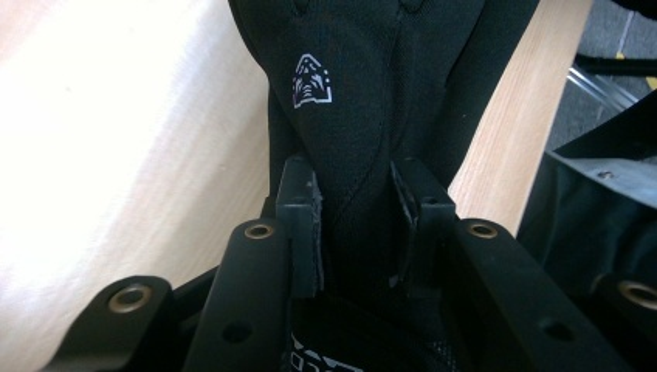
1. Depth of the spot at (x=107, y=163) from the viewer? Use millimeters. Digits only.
147
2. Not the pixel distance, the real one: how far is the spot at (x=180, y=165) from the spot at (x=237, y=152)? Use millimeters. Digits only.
26
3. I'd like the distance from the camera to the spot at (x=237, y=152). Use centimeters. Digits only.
16.1
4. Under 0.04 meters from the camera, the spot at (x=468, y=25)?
No
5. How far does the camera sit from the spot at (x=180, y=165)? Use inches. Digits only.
6.1
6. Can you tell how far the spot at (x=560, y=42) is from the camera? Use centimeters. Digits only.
21.7
